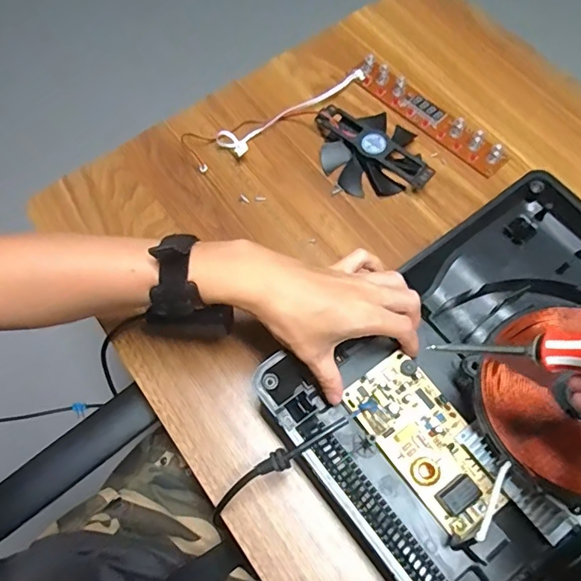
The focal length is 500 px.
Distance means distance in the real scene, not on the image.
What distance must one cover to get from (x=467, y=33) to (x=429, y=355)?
436mm

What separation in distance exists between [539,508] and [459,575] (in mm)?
80

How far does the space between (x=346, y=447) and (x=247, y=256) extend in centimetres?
18.2

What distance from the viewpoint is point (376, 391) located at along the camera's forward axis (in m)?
0.429

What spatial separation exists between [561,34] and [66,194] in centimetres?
249.5

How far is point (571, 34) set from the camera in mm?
2335

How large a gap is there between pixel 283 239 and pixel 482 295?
203mm

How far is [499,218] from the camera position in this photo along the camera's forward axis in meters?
0.500

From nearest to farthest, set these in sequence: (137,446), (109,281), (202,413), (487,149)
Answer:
1. (109,281)
2. (202,413)
3. (487,149)
4. (137,446)

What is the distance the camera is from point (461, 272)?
486mm

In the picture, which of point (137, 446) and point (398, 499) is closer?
point (398, 499)

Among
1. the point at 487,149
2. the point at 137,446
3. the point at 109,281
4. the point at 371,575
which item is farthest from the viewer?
the point at 137,446

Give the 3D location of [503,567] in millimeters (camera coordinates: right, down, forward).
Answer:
(165, 216, 392)

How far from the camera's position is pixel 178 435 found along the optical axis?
44.4 cm

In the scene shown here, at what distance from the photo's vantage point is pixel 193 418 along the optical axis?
45.4 cm

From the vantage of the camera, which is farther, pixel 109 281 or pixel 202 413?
pixel 202 413

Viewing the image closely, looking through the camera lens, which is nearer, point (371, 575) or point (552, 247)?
point (371, 575)

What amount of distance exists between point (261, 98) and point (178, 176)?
5.62 inches

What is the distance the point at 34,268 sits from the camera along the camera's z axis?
0.339 metres

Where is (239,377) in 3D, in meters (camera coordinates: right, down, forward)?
(-0.048, 0.081, 0.465)

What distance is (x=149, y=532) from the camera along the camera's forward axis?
1.761ft

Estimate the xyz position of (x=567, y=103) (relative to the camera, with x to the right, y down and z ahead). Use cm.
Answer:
(32.4, -21.9, 62.9)

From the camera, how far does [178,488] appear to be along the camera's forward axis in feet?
1.850
